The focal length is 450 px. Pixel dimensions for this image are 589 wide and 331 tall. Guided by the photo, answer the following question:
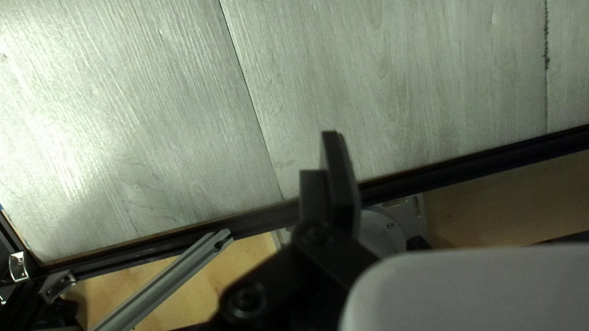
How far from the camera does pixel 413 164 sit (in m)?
0.515

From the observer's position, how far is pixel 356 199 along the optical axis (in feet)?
0.385

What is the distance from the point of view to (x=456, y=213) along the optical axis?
55.5cm

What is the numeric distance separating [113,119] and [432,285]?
44.1cm

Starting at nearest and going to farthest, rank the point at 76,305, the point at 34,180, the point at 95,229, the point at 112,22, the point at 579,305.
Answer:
the point at 579,305
the point at 112,22
the point at 34,180
the point at 95,229
the point at 76,305

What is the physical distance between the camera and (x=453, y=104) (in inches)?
18.97

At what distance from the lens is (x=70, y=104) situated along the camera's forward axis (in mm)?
450

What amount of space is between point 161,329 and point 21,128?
0.321 metres

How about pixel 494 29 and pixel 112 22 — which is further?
pixel 494 29

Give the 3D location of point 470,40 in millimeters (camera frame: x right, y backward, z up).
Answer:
(176, -449, 125)

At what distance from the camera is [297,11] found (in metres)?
0.422

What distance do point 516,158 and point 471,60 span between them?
125 millimetres

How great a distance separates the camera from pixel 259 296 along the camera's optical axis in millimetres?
99

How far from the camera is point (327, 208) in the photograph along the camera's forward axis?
12.3 cm

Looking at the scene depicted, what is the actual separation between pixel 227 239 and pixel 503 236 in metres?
0.346

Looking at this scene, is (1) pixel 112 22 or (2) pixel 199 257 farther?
(2) pixel 199 257

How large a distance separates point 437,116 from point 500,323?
1.442 ft

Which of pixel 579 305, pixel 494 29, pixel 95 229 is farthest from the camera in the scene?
pixel 95 229

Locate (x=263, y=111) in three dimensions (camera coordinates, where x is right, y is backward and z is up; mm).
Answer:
(-33, -470, 57)

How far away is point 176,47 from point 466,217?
0.392 m

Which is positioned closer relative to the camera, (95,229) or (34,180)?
(34,180)

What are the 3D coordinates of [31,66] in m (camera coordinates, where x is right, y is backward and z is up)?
(-0.253, -0.428, 0.095)

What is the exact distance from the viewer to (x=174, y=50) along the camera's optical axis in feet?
1.416
